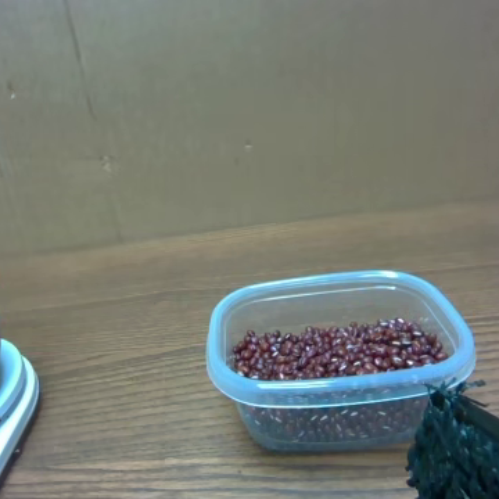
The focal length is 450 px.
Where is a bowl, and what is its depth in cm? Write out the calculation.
Location: (345, 413)
Edge pixels: (209, 374), (474, 349)
Size in pixels = √((474 - 209)² + (374 - 349)²) = 266 px
True size ≈ 15.2 cm
Distance from the camera = focal length × true size / size in pixels = 450 × 15.2 / 266 = 25.7 cm
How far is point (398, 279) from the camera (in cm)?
32.8
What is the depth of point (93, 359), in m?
0.416
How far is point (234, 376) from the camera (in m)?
0.265
